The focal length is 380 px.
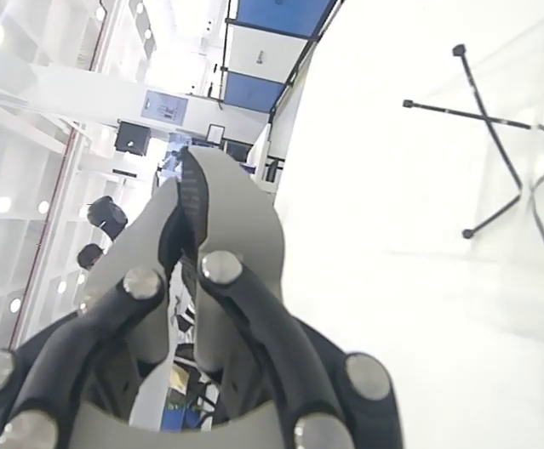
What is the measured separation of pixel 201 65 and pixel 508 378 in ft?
18.587

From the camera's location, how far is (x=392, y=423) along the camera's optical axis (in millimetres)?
74

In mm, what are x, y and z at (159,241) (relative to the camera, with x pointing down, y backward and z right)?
(4, -98, -30)

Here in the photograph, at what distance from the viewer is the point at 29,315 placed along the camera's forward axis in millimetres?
4553

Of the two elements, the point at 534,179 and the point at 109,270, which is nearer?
the point at 109,270

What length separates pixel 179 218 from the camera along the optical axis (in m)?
0.109

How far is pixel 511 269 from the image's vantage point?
20.3 cm

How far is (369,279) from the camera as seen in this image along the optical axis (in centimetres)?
36.4

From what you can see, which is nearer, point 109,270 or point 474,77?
point 109,270

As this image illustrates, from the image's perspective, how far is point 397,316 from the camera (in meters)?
0.297

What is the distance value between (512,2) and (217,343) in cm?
27.3

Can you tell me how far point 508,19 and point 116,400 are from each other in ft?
0.954

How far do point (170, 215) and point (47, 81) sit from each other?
4.229 metres

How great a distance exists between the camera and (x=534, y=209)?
0.197 meters

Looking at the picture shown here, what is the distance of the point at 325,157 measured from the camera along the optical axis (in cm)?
58.9

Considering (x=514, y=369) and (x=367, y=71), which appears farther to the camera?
(x=367, y=71)

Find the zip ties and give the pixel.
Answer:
[486,118]

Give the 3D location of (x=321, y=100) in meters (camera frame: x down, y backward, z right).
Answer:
(-0.226, -0.684, 0.083)
